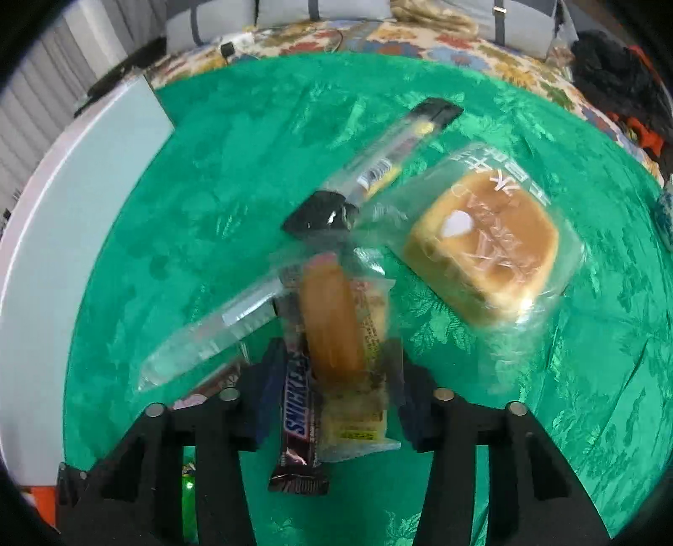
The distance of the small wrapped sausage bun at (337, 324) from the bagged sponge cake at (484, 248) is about 7.1 cm.
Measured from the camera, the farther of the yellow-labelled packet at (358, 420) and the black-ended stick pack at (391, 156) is the black-ended stick pack.
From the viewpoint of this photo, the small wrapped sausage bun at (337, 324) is 10.9 cm away.
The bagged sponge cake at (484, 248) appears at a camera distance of 9.7 cm.
